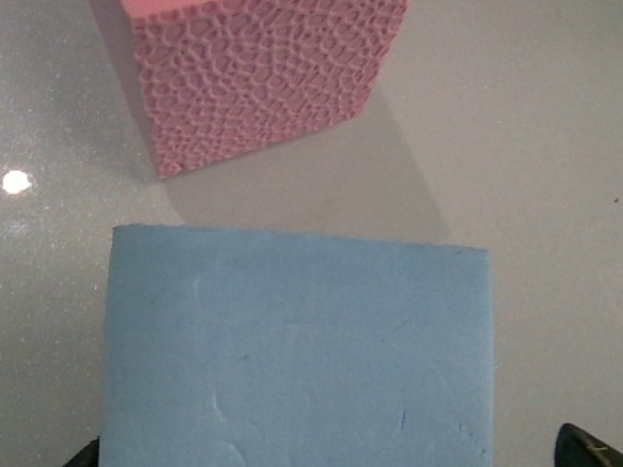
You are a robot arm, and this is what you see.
Input: Relative to the gripper, how far over to the left or right is the block at pixel column 296, row 444?
Output: 5 mm left
Input: Work out how far the block at pixel column 296, row 444 is from the camera's viewpoint.
Output: 80 mm
